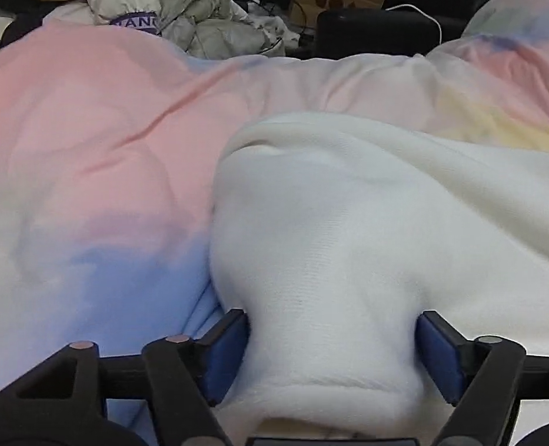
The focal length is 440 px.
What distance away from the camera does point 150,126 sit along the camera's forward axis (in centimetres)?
29.2

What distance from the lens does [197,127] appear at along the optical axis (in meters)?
0.31

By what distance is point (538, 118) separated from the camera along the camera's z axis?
476mm

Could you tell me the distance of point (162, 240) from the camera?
0.23 m

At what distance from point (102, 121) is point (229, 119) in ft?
0.32

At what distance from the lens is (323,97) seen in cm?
39.0

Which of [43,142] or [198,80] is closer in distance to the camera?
[43,142]

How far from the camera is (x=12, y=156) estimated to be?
25.1 centimetres

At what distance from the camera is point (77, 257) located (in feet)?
0.70

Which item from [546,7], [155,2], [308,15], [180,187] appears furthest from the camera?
[308,15]

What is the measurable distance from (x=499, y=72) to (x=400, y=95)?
29.5cm

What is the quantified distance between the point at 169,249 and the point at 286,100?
199 millimetres

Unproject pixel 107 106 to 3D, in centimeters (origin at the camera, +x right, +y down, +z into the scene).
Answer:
(-12.2, -8.2, 29.3)

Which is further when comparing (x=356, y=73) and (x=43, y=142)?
(x=356, y=73)

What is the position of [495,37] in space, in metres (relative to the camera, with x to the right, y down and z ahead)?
(0.386, -0.332, 0.665)

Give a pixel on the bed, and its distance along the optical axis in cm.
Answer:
(35,169), 24.4 cm

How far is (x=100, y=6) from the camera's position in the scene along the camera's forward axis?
769 mm

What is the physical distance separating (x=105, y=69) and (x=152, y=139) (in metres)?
0.10
